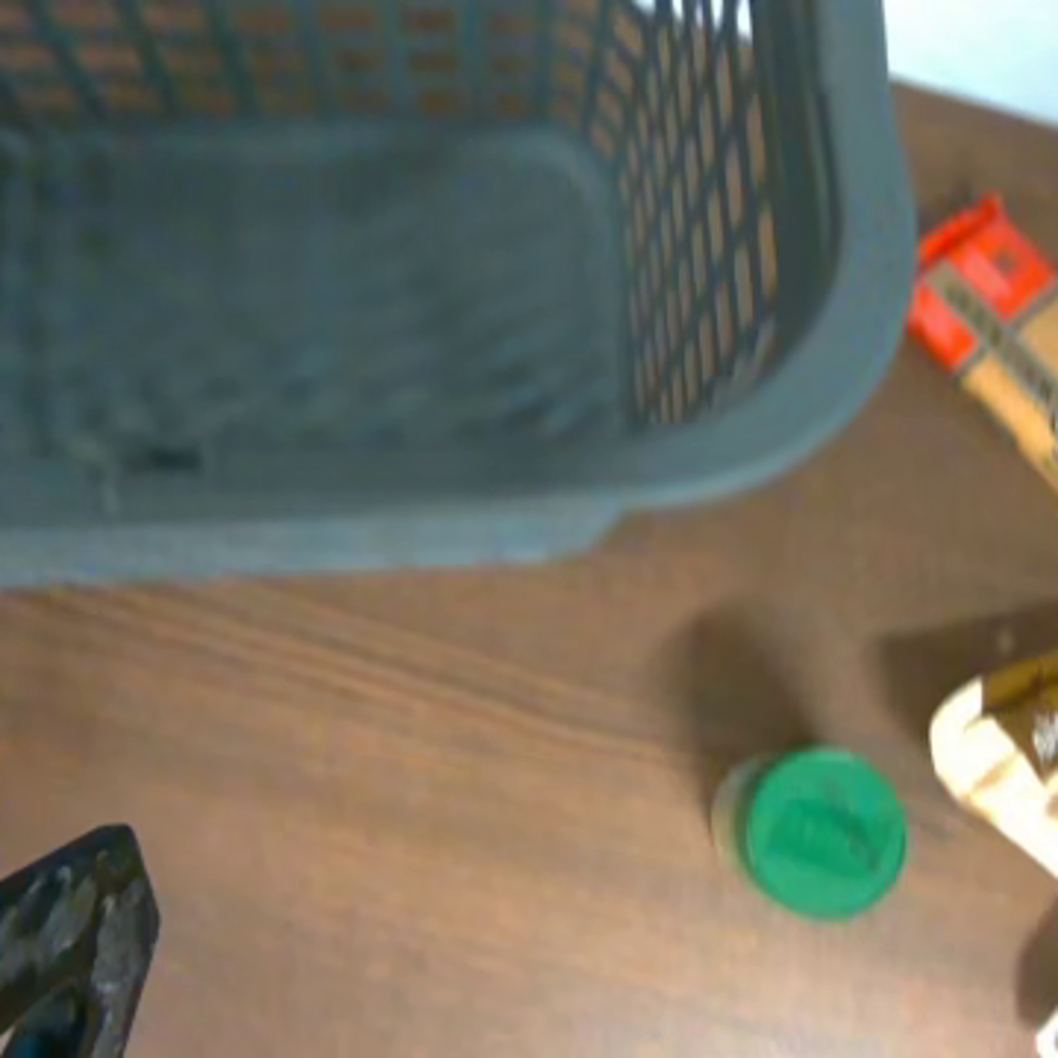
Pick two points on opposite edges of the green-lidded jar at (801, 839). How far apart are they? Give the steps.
True size ≈ 6.4 cm
Endpoints: (760, 885), (869, 766)
Apparent size = sqrt((869 - 760)^2 + (885 - 766)^2) = 161 px
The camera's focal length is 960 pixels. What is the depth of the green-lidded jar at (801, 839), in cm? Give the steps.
Distance from the camera = focal length * true size / apparent size = 960 * 6.4 / 161 = 38.2 cm
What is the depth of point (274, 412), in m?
0.449
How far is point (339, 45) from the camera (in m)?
0.439
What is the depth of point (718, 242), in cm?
31.3
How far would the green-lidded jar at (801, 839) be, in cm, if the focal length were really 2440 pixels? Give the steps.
Distance from the camera = focal length * true size / apparent size = 2440 * 6.4 / 161 = 97.0 cm
